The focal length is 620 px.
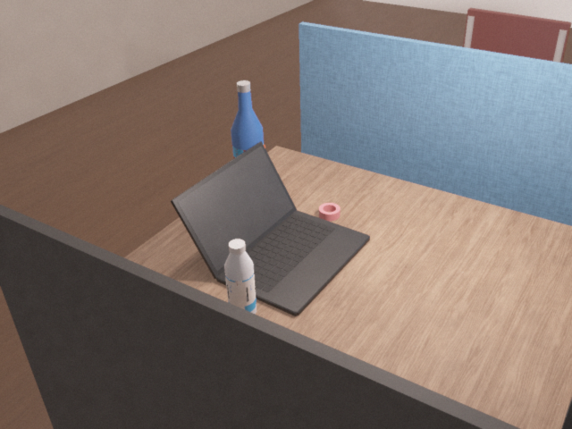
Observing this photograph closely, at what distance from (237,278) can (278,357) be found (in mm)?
392

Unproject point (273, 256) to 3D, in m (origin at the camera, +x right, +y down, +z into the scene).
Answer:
(-0.026, 0.090, 1.344)

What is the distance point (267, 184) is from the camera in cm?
144.1

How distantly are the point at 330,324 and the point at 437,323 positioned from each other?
0.665 feet

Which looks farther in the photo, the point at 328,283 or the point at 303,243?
the point at 303,243

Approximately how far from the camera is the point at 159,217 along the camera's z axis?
2919 millimetres

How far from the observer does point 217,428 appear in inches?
37.03

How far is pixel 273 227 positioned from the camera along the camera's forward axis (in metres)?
1.43

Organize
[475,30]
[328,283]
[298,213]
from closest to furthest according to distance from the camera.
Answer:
[328,283] → [298,213] → [475,30]

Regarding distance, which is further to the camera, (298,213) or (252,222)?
(298,213)

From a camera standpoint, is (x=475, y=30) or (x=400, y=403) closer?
(x=400, y=403)

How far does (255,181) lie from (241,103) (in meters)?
0.18

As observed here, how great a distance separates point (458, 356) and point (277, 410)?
0.43 meters

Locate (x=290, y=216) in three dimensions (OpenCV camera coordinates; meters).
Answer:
(0.012, 0.005, 1.471)

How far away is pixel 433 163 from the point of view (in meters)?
1.72

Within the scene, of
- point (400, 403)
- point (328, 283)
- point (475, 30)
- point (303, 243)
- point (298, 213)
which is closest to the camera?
point (400, 403)

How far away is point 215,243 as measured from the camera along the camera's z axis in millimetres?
1305

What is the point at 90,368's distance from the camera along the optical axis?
109.0 centimetres

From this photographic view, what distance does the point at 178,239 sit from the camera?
142.7cm

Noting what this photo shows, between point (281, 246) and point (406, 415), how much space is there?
2.357 feet

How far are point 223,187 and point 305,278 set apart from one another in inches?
10.51

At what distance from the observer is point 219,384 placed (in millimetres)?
874

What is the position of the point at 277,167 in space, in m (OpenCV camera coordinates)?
(-0.023, -0.128, 1.693)
